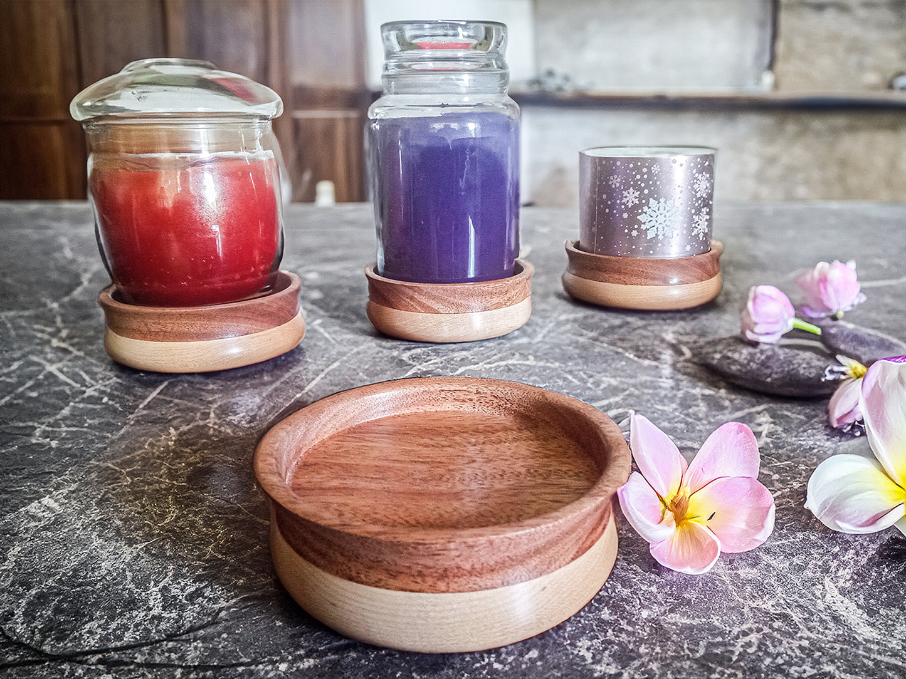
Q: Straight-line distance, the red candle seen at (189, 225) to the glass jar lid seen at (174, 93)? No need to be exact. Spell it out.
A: Seventy-one millimetres.
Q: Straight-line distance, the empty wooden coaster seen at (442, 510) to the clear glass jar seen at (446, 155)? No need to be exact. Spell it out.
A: Two hundred seventy-six millimetres.
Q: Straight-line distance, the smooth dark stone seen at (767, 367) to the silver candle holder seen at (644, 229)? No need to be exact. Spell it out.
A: One hundred thirty millimetres.
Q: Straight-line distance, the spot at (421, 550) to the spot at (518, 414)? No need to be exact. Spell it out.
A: One hundred twenty-two millimetres.
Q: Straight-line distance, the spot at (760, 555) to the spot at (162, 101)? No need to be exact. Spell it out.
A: Three hundred eighty-three millimetres.
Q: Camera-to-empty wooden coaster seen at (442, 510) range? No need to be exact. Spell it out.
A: Four hundred forty-eight millimetres.
